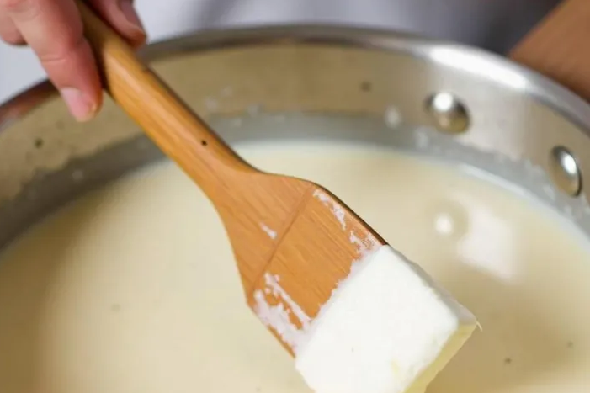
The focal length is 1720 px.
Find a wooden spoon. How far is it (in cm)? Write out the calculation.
Location: (245, 199)
Opposite edges: (78, 2), (331, 292)
Size in the image = √((331 - 78)² + (292 - 2)²) = 385 px
Actual size ≈ 13.3 cm
Depth = focal length × actual size / size in the image = 1720 × 13.3 / 385 = 59.4 cm
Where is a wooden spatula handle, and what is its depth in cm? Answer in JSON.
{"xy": [160, 110], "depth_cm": 60.4}
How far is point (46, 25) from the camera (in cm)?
59.5
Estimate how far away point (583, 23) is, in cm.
63.5
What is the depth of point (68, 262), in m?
0.668
